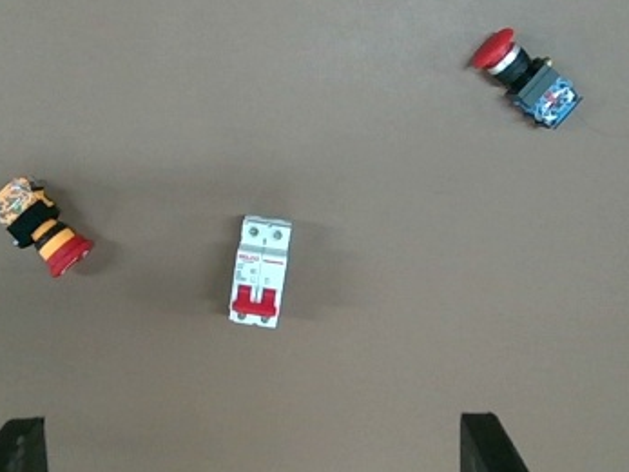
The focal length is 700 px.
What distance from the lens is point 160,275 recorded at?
565 mm

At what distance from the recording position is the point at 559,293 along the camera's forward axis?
574mm

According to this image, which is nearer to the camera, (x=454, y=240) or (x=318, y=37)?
(x=318, y=37)

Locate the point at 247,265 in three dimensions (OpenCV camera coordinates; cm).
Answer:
(-4.8, 2.1, 49.9)

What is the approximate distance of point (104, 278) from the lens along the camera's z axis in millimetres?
564

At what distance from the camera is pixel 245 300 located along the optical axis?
1.642 ft

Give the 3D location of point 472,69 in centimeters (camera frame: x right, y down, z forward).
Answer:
(12.2, -12.8, 53.6)

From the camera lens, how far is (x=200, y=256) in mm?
562

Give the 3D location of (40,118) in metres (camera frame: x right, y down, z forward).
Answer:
(-0.214, -0.091, 0.536)

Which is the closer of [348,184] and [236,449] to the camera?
[348,184]

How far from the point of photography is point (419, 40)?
53.1 cm

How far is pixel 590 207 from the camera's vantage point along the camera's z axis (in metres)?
0.56

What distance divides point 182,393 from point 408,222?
0.23m

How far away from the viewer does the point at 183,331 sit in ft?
1.89

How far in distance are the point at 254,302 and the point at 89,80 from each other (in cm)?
21.4

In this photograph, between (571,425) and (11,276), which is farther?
(571,425)

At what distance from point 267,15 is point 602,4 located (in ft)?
0.85

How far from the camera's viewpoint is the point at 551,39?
0.53 metres

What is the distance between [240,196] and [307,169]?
0.06m

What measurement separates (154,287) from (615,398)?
38.8 centimetres
